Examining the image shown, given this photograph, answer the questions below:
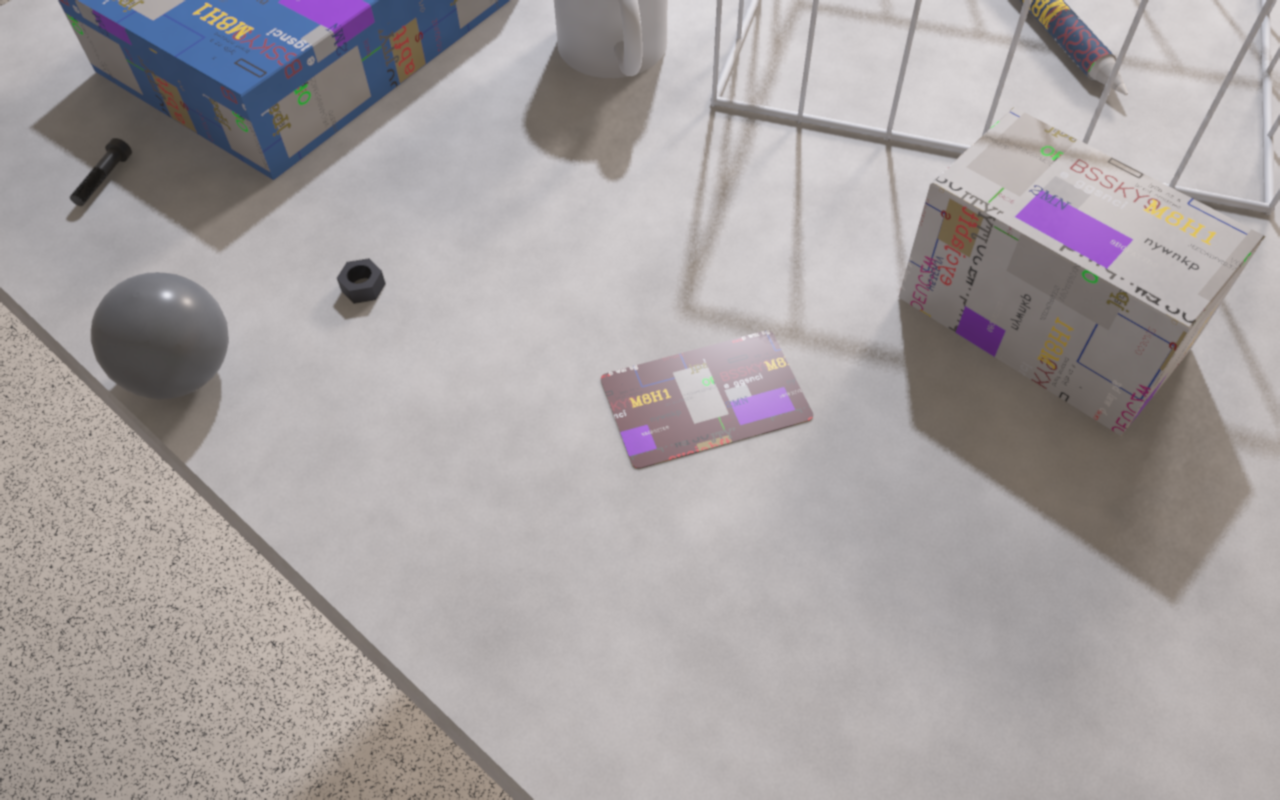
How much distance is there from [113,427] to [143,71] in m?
1.158

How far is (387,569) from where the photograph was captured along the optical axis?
1.485 ft

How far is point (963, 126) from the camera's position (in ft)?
1.976

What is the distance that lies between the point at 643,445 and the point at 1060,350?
187 mm

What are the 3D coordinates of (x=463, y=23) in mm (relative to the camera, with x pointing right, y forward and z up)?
(-105, 646, 223)

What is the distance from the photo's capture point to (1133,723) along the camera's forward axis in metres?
0.412

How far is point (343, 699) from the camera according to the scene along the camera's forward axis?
4.493 feet

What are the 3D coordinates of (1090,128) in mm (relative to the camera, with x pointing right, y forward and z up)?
(228, 552, 137)

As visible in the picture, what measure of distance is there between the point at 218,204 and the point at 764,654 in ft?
1.210

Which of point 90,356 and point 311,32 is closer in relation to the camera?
point 90,356

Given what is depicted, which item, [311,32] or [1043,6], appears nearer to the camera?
[311,32]

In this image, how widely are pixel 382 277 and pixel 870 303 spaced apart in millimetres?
239

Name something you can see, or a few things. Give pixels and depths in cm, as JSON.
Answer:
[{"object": "nut", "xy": [358, 273], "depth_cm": 54.0}, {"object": "ball", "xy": [159, 335], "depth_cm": 46.2}]

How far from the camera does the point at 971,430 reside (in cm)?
48.8

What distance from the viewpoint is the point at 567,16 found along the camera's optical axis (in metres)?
0.607

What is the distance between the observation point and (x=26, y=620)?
1.436 m

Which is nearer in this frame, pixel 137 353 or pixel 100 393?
pixel 137 353

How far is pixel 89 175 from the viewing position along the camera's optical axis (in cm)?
57.4
